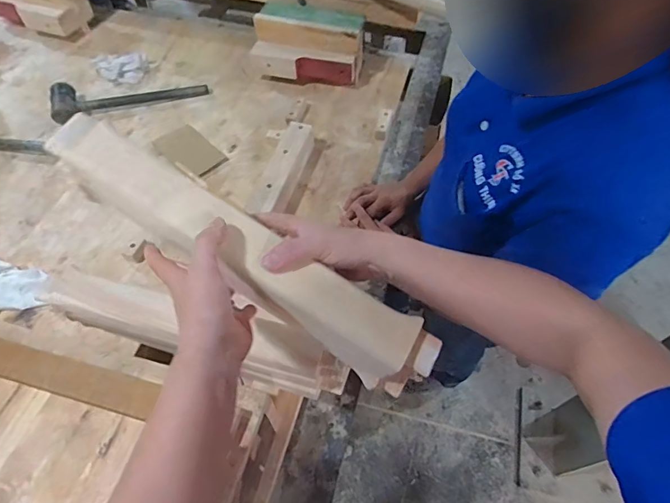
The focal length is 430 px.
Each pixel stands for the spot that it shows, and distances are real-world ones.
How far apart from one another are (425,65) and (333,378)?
90.3 centimetres

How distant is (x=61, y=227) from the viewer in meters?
0.84

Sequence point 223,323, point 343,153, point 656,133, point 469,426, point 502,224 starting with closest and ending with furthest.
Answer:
point 223,323
point 656,133
point 502,224
point 343,153
point 469,426

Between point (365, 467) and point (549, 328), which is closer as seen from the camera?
point (549, 328)

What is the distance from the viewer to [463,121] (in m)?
0.57

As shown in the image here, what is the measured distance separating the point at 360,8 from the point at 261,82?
0.963 feet

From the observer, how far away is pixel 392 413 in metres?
1.38

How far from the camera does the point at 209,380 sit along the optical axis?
31.6cm

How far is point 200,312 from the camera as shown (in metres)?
0.34

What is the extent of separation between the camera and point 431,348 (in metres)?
0.41

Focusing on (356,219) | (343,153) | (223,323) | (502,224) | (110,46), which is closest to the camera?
(223,323)

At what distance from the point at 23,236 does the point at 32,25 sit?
0.66 m

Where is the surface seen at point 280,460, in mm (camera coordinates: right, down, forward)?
(-75, 294, 615)

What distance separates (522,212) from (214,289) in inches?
13.40

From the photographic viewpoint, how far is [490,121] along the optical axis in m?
0.53

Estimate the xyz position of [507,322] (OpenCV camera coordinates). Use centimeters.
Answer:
(15.0, 6.2, 36.8)

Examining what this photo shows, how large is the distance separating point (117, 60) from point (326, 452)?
3.308 feet

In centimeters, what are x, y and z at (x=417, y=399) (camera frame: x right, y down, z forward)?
(27.1, 47.9, 139.2)

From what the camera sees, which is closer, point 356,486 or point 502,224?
point 502,224

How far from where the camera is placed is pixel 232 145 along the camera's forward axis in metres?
0.96

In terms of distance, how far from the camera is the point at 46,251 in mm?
814

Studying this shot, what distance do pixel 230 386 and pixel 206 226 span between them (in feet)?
0.46
